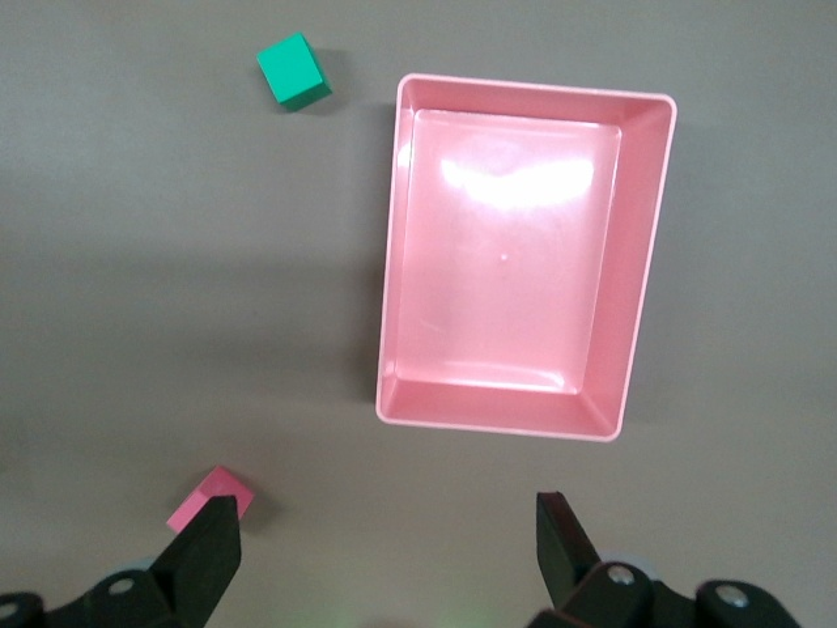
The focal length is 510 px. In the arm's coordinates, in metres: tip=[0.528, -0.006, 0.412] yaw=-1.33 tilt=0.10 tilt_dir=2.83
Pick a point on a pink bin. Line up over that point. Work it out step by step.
Pink bin: at (527, 186)
Spot straight below the gripper: (427, 295)
Gap right in the picture ≈ 0.109 m
Gap up in the picture ≈ 0.117 m
Picture right, in the arm's axes = (cos(yaw), sin(yaw)) = (cos(-1.33), sin(-1.33)) = (0.238, -0.971)
Picture up, in the arm's axes = (-sin(yaw), cos(yaw)) = (0.971, 0.238)
Move = gap right · picture right + gap up · picture up = 0.109 · (0.238, -0.971) + 0.117 · (0.971, 0.238) = (0.140, -0.078) m
Goal = tip + move = (0.528, -0.006) + (0.140, -0.078) = (0.668, -0.084) m
Distance to move = √(0.140² + (-0.078)²) = 0.160 m
Already lined up (within 0.02 m)? 0.160 ≥ 0.02, so no
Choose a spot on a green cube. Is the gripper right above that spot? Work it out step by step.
Green cube: at (297, 81)
Spot straight below the gripper: (427, 295)
Gap right in the picture ≈ -0.119 m
Gap up in the picture ≈ 0.217 m
Picture right, in the arm's axes = (cos(yaw), sin(yaw)) = (cos(-1.33), sin(-1.33)) = (0.238, -0.971)
Picture up, in the arm's axes = (-sin(yaw), cos(yaw)) = (0.971, 0.238)
Move = gap right · picture right + gap up · picture up = -0.119 · (0.238, -0.971) + 0.217 · (0.971, 0.238) = (0.182, 0.167) m
Goal = tip + move = (0.528, -0.006) + (0.182, 0.167) = (0.710, 0.161) m
Distance to move = √(0.182² + 0.167²) = 0.247 m
Lined up (within 0.02 m)? 0.247 ≥ 0.02, so no
